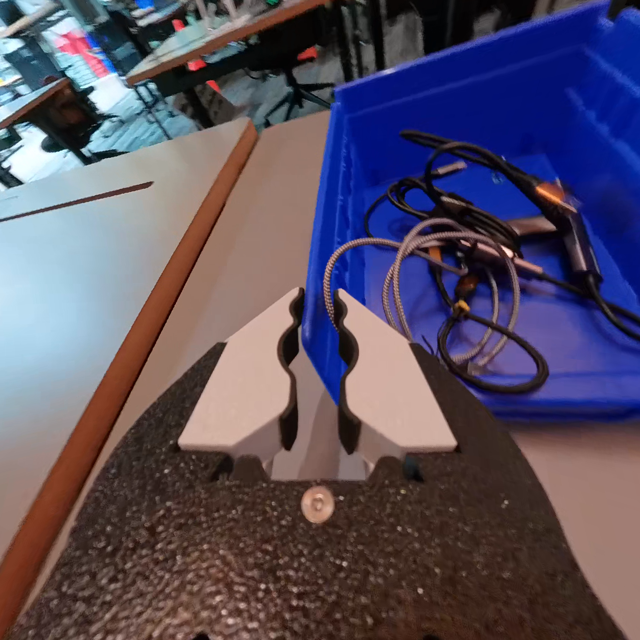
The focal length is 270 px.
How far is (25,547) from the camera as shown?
0.205m

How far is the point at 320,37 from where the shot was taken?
1.296 metres

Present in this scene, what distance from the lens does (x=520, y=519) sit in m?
0.052

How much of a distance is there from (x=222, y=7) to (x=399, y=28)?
7.076 ft

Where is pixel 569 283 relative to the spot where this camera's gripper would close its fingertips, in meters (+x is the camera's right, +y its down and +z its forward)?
(0.184, -0.013, 0.045)

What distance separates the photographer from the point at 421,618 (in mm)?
38

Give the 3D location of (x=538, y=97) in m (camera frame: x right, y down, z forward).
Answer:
(0.200, -0.204, 0.246)

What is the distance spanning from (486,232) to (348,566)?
0.240 m

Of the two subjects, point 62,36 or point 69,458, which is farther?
point 62,36

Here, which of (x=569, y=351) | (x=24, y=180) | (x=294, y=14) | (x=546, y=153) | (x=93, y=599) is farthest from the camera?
(x=24, y=180)

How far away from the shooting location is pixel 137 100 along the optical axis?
4327 mm

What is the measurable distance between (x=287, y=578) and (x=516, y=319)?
0.208 m

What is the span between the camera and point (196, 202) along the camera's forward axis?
0.392 m

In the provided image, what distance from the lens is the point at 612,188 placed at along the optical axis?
19.7 centimetres

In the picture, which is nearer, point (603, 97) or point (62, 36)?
point (603, 97)

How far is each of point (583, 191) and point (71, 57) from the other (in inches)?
236.63

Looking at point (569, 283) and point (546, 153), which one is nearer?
point (569, 283)

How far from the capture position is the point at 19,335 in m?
0.347

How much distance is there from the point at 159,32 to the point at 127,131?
1.212 meters

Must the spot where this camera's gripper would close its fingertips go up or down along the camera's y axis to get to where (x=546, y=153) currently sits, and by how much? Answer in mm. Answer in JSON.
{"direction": "up", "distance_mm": 153}

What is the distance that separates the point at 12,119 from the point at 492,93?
3078 millimetres

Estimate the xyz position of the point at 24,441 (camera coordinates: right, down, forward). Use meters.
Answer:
(-0.273, 0.112, 0.248)

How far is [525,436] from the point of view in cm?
16.3

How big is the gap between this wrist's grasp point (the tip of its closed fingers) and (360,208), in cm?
17.0

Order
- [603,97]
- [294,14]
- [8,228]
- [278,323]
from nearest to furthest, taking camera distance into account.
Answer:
[278,323], [603,97], [8,228], [294,14]

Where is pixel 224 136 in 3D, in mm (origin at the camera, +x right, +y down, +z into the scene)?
(-176, -337, 493)

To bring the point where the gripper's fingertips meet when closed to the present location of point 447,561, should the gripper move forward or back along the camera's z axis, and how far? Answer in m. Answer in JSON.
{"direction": "back", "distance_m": 0.109}
